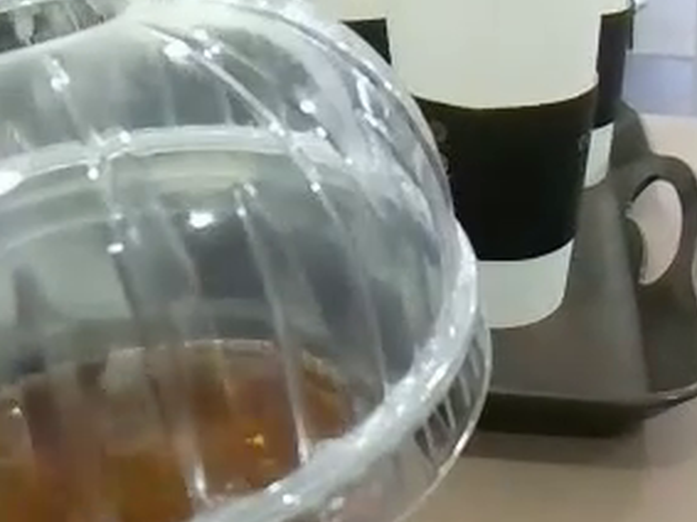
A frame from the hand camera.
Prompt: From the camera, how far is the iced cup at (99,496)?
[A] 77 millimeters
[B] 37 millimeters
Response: A

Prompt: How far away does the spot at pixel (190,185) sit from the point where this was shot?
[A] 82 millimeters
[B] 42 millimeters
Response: A

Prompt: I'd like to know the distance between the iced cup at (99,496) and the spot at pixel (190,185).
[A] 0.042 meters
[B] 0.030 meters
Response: B

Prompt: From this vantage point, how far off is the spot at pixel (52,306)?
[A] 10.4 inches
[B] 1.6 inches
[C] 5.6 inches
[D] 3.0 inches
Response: D

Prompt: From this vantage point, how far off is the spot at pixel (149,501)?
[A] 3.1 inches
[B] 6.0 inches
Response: A

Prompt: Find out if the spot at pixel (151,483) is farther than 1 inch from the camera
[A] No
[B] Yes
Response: B

